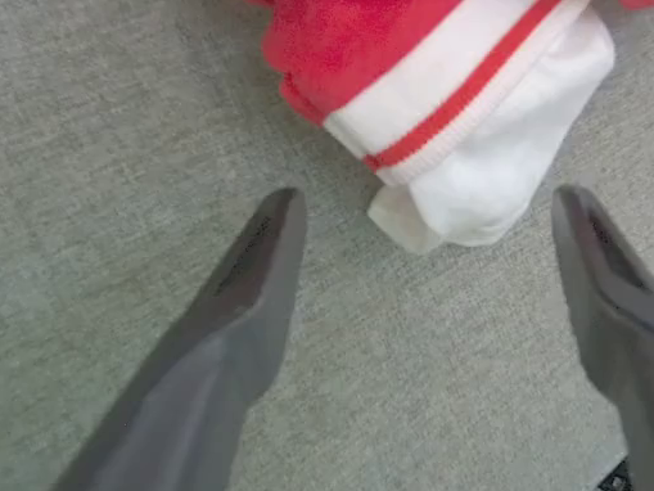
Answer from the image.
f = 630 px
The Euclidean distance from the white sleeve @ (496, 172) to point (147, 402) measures 0.074 m.
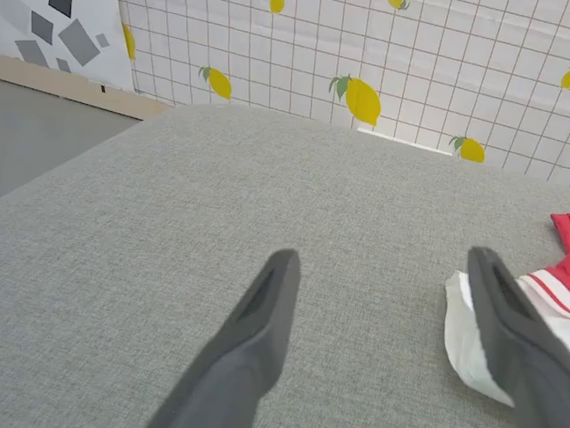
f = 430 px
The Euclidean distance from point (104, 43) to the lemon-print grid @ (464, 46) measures 0.826 m.
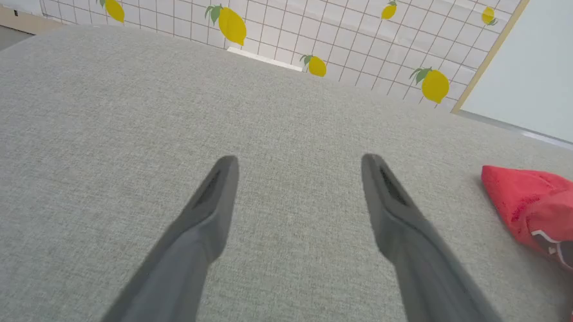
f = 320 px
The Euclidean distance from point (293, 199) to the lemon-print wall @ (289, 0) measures 0.708 m.
